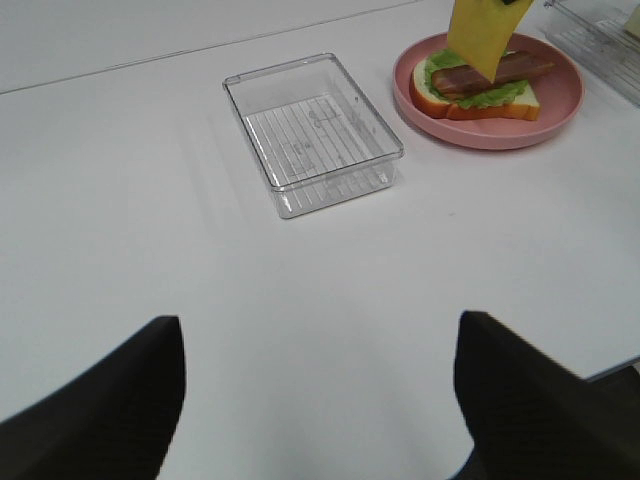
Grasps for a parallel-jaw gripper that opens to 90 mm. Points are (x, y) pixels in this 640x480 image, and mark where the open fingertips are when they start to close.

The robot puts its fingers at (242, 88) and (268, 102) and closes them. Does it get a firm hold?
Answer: Yes

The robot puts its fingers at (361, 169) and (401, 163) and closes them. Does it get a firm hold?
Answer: No

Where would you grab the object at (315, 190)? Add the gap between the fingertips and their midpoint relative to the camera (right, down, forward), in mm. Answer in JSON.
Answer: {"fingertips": [[241, 161], [266, 154]], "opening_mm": 28, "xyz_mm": [-68, -64, 520]}

